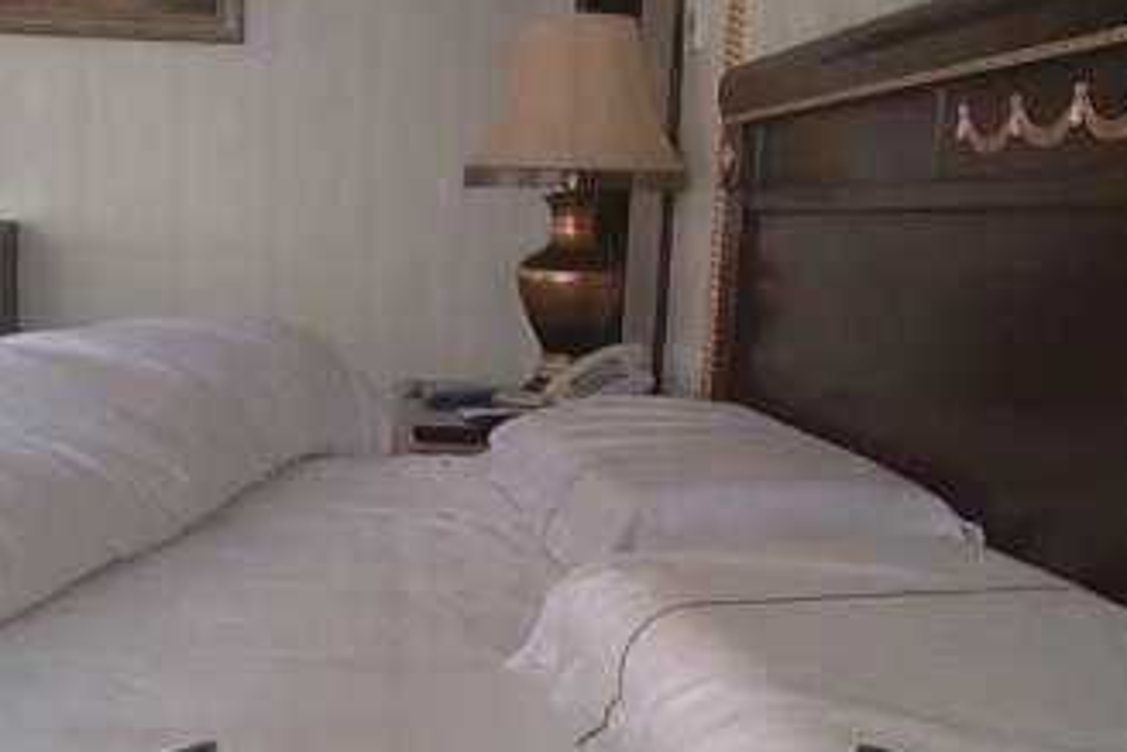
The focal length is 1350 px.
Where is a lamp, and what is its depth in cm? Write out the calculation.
Pixel: (578, 128)
Edges: (526, 25), (618, 317)
Apparent span = √((618 − 526)² + (317 − 25)²) = 306 px
True span ≈ 58.5 cm
Distance = focal length × true span ÷ apparent span = 1350 × 58.5 ÷ 306 = 258.1 cm
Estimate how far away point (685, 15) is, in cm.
270.3
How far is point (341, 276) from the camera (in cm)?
390.8
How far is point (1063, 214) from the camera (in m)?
1.227
